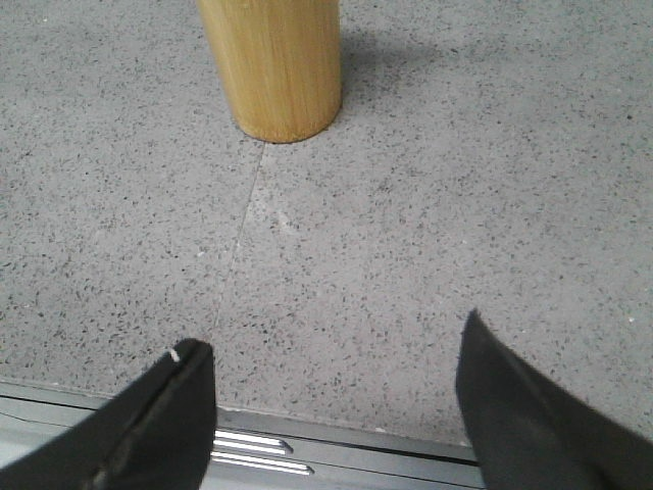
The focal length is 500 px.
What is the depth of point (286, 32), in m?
0.267
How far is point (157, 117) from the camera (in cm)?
36.5
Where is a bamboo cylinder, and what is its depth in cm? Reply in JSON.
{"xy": [275, 48], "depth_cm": 27.5}
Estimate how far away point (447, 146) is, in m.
0.332
